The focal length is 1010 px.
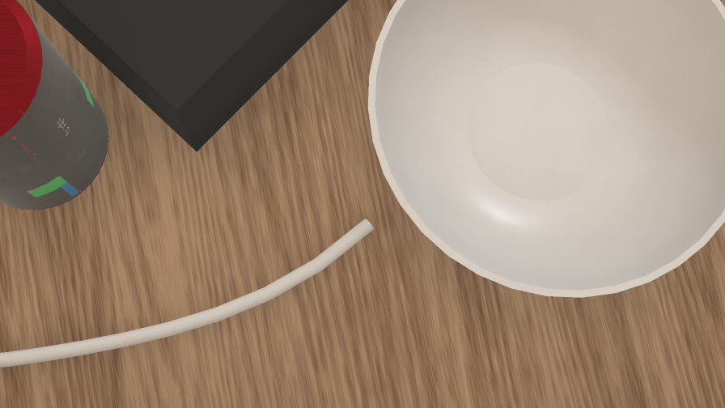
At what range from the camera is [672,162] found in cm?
46.3

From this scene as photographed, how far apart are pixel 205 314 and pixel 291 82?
4.63 inches

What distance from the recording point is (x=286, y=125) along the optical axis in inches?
18.83

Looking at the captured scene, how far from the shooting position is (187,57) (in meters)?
0.407

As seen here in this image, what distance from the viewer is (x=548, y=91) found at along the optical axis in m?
0.482

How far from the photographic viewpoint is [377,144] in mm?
421

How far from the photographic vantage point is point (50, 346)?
1.479ft

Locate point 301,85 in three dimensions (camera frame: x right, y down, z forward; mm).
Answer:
(-29, -57, 482)

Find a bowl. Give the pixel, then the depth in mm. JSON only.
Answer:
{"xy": [555, 135], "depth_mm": 479}

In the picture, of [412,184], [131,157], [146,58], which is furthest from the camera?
[131,157]

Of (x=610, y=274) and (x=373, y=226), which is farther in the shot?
(x=373, y=226)

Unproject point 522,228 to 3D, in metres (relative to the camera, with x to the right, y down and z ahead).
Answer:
(0.074, 0.011, 0.465)

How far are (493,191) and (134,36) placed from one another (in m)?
0.178

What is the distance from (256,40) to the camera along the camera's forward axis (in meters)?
0.421

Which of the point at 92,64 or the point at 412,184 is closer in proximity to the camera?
the point at 412,184

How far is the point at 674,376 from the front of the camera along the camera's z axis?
0.465 m

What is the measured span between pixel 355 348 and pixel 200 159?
11.4cm

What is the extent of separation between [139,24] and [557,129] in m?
0.200
